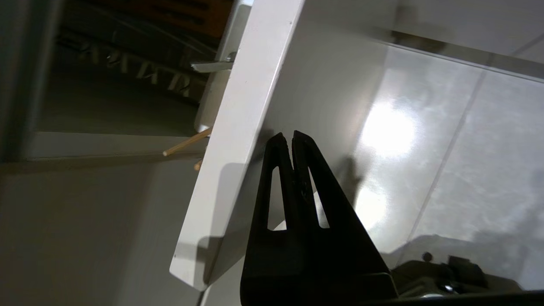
[request] Estimate, in the real 3D scene, the distance from the spot at pixel 470,53 to the spot at pixel 484,279. Measure in mm.
[reply] 549 mm.
[request] What is the distance between the camera and the spot at pixel 484,279, in mm?
[reply] 638 mm.
[request] So which is further, the spot at pixel 16,161 or the spot at pixel 540,193?
[reply] The spot at pixel 540,193.
[request] How far back from the lens is the spot at pixel 525,132, in mm?
[reply] 689 mm.
